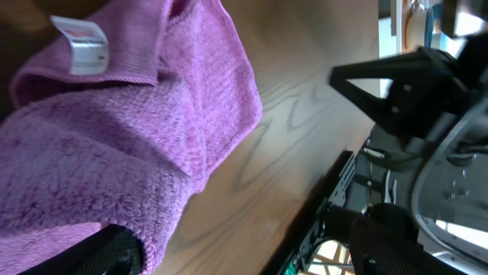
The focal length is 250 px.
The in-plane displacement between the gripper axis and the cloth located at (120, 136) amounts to 7 centimetres to the left and 1 centimetre up.
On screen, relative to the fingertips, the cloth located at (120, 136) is higher.
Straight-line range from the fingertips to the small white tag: 15 centimetres.
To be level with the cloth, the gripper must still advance 5 centimetres.
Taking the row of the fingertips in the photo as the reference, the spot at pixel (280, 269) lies below it.
